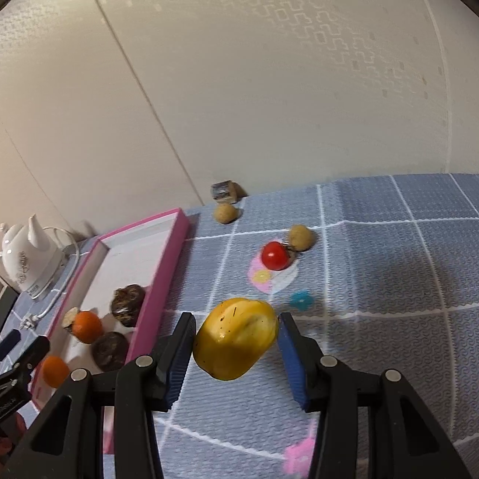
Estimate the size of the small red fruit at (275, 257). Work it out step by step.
Actual span ≈ 2.7 cm
Opposite edges: (268, 242), (281, 269)
Apparent span = √((281 − 268)² + (269 − 242)²) = 30 px
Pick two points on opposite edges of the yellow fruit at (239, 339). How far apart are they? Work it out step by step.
Actual span ≈ 3.3 cm
Opposite edges: (209, 314), (260, 357)
Apparent span = √((260 − 209)² + (357 − 314)²) = 67 px
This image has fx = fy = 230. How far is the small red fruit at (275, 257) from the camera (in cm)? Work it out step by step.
Depth = focal length × actual span ÷ apparent span = 230 × 2.7 ÷ 30 = 20.7 cm
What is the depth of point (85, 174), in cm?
34.7
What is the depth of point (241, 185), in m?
0.32
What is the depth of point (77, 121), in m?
0.26
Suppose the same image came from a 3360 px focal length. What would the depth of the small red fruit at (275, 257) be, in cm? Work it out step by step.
Depth = focal length × actual span ÷ apparent span = 3360 × 2.7 ÷ 30 = 302.4 cm
